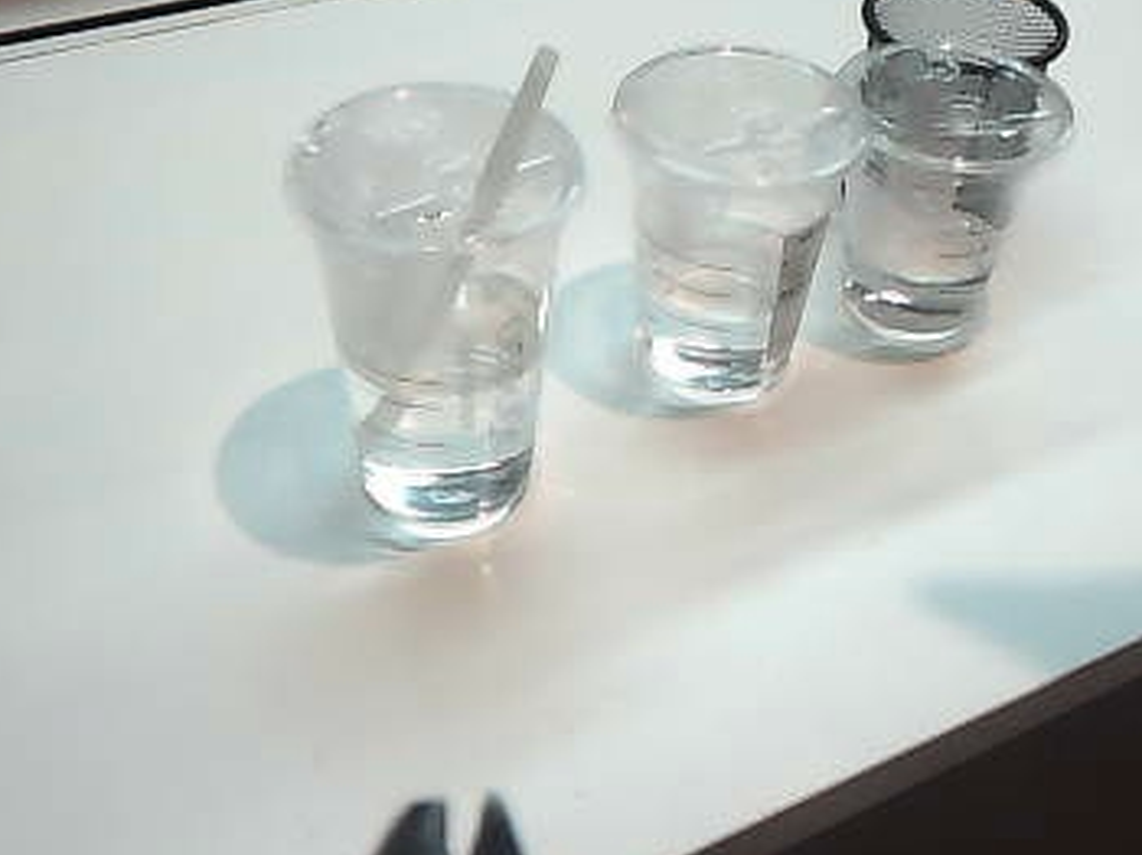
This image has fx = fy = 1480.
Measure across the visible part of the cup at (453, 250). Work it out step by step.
Real size ~ 15.9 cm
Edge pixels: (412, 87), (517, 501)
Size in the image = sqrt((517 - 412)**2 + (501 - 87)**2) = 427 px
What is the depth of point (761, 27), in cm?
85.5
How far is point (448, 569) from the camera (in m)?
0.54
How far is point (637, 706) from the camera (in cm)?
49.3
